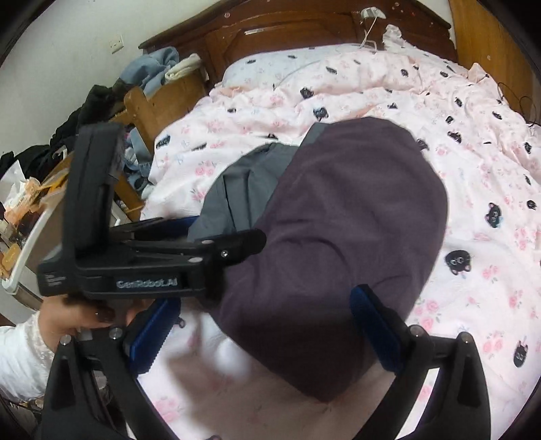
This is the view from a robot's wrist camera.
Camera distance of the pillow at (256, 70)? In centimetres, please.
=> 47.2cm
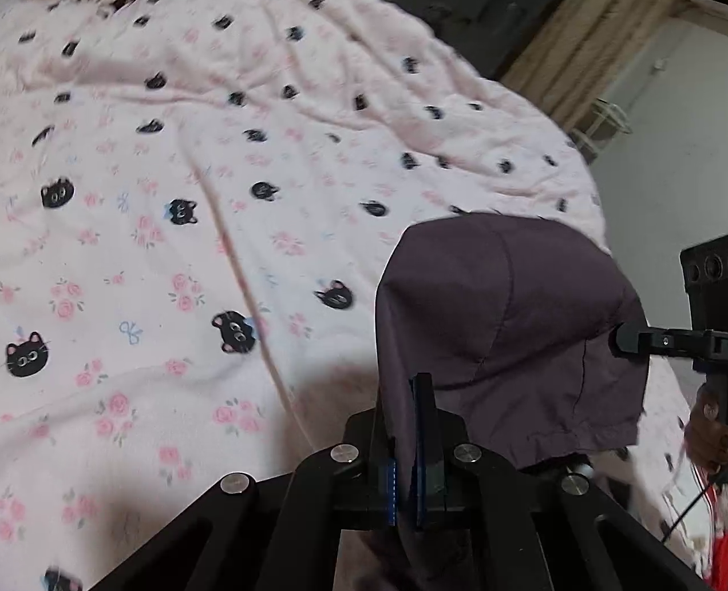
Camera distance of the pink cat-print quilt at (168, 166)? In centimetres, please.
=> 28.1cm
